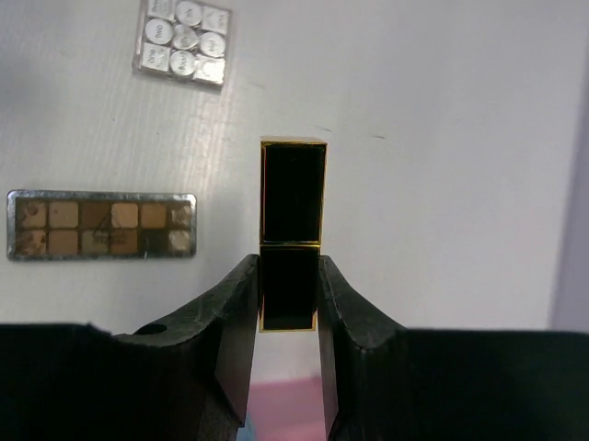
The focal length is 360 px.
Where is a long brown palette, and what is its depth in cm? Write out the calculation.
Position in the image: (53, 225)
Opposite edges: (101, 193), (101, 258)
Size in pixels = 258 - 193 = 65 px
Physical size ≈ 5.0 cm
Depth = focal length × physical size / size in pixels = 360 × 5.0 / 65 = 27.7 cm
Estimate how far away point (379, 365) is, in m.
0.041
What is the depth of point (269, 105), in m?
0.317
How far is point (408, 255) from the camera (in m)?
0.362
